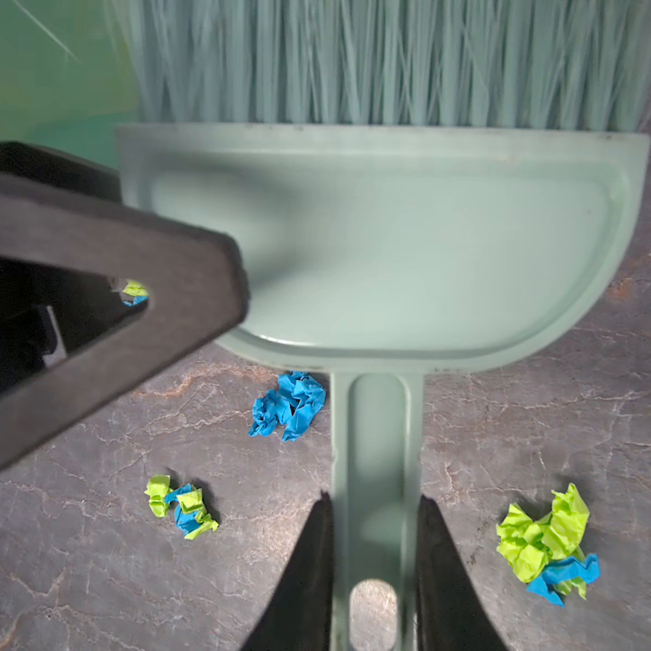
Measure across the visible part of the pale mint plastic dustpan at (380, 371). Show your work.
True size ≈ 10.3 cm
Opposite edges: (377, 578), (384, 127)
Size in the image = √((384 - 377)² + (578 - 127)²) = 451 px
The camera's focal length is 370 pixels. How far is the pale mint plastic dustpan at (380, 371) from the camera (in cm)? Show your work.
Depth = focal length · true size / size in the image = 370 · 10.3 / 451 = 8.5 cm
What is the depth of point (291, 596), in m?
0.064
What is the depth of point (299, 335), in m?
0.087
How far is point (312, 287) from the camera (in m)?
0.085
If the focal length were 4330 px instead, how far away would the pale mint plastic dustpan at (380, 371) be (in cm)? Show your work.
Depth = focal length · true size / size in the image = 4330 · 10.3 / 451 = 98.9 cm
